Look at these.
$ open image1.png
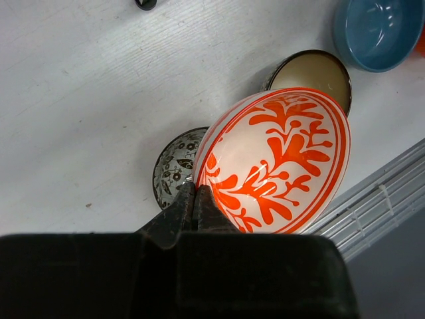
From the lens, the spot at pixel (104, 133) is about 29.8 cm away.
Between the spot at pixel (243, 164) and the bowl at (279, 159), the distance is 2.9 cm.
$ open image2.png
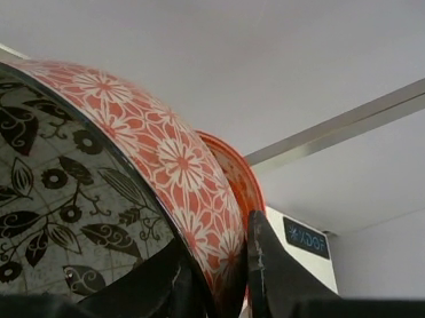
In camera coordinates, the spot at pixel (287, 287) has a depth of 8.2 cm.
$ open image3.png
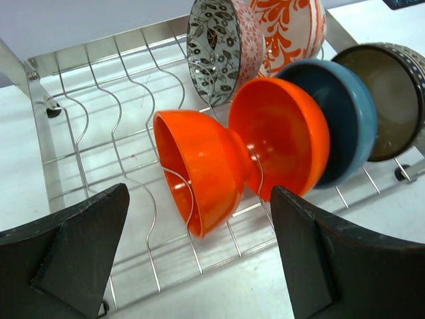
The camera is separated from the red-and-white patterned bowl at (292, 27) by 31.5 cm.
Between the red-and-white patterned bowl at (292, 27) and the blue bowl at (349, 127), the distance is 18.2 cm.
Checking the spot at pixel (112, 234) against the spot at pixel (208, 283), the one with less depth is the spot at pixel (112, 234).
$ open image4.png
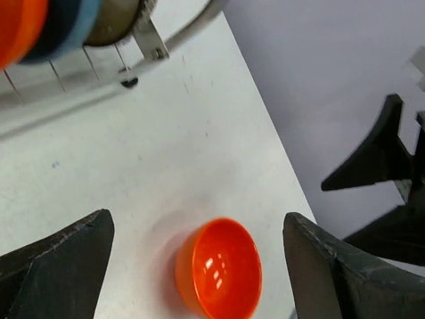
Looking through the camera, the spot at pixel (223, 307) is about 36.2 cm away.
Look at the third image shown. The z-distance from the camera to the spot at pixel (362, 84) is 19.6 cm.
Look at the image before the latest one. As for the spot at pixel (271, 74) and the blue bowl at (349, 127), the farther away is the spot at pixel (271, 74).
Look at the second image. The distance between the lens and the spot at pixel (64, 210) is 17.7 cm.
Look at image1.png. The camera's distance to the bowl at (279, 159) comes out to 20.3 cm.
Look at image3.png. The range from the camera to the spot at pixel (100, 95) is 36.0 cm.
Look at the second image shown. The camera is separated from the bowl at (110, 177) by 17.0 cm.
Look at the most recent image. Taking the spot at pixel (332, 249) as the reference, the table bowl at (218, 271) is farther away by 29.3 cm.
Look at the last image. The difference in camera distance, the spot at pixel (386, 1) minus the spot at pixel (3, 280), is 46.3 cm.
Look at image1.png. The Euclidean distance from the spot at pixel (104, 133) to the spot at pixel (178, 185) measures 10.4 cm.
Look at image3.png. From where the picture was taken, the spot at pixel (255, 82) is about 22.2 cm away.
